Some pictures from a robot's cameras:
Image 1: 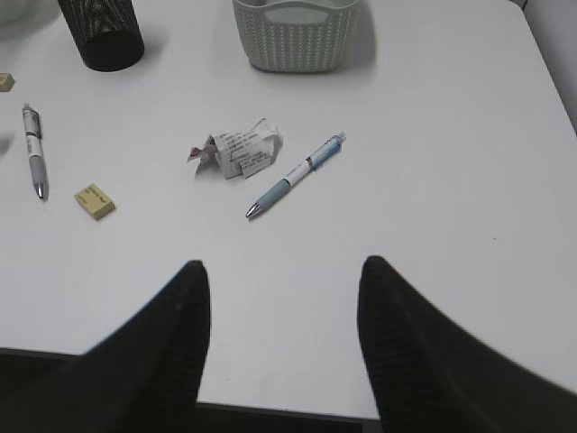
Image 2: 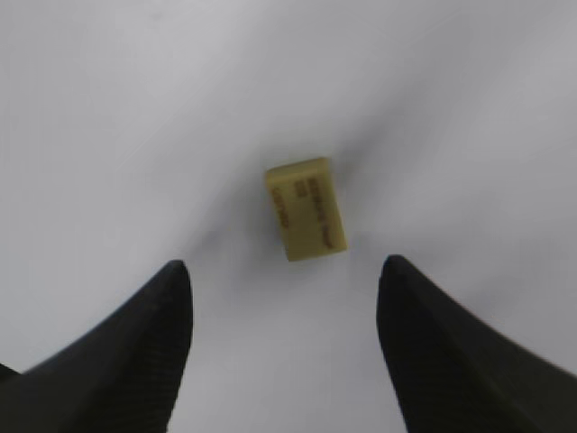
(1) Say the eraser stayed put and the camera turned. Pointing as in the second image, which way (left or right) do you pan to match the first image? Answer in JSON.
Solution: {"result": "right"}
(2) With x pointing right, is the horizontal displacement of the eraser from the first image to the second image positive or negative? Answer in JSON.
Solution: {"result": "positive"}
